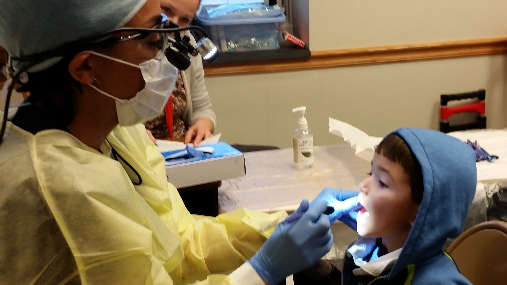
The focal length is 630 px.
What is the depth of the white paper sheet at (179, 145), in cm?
176.6
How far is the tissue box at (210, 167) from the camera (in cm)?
159.5
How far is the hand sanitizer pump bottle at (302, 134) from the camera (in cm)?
182.8
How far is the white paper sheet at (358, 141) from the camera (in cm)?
176.7
